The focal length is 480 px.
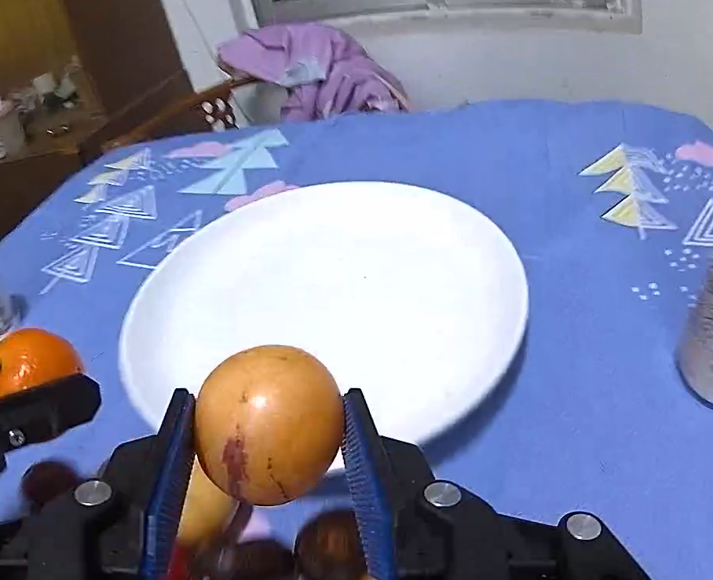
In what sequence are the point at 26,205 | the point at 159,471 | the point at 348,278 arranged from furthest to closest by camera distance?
the point at 26,205 > the point at 348,278 > the point at 159,471

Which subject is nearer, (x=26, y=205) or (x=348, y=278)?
(x=348, y=278)

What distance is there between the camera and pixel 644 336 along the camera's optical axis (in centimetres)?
27.4

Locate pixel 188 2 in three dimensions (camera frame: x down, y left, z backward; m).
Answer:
(-0.893, 0.485, -1.237)

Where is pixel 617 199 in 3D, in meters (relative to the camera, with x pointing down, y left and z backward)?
(-0.074, -0.228, -0.368)

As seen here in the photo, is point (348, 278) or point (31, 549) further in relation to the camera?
point (348, 278)

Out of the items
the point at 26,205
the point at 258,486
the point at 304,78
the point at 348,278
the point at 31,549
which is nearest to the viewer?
the point at 31,549

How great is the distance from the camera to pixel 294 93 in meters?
1.111

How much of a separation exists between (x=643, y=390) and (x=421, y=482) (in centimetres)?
22.6

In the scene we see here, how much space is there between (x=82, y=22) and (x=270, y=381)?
1.279 meters

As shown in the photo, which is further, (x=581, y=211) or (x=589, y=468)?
(x=581, y=211)

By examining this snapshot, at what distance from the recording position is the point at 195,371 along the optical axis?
0.967 feet

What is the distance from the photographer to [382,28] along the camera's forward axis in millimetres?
1239

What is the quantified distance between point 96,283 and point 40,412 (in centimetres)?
31.9

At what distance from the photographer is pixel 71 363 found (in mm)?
153

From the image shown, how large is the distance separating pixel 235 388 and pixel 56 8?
50.57 inches

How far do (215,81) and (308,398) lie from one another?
1544 mm

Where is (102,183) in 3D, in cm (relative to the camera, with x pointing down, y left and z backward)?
(-14.3, 33.3, -56.7)

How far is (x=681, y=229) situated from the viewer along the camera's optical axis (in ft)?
1.103

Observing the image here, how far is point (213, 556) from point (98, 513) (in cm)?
13.3

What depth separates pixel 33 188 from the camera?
3.596 feet

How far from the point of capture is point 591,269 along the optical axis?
0.325 meters

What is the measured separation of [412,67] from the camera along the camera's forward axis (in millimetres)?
1272
